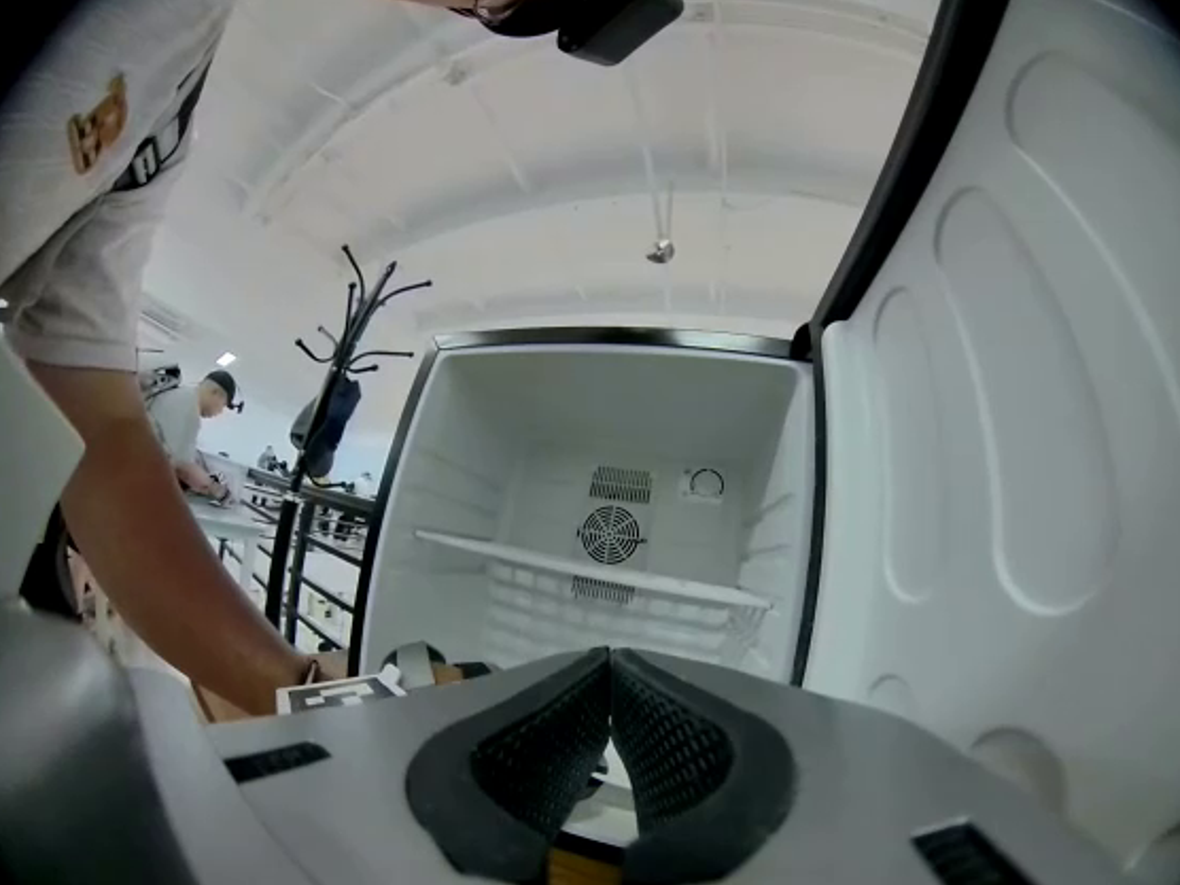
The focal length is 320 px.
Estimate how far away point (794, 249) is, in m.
2.33
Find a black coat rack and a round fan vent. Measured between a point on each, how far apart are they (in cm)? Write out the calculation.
Black coat rack: at (342, 363), depth ≈ 91.9 cm
Round fan vent: at (612, 538), depth ≈ 47.1 cm
Offset across the image ≈ 107.5 cm
Depth offset = 91.9 − 47.1 = 44.8 cm
Distance = √(offset across the image² + depth offset²) = √(107.5² + 44.8²) = 116.5 cm
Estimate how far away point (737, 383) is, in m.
0.29
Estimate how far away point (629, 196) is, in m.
2.24
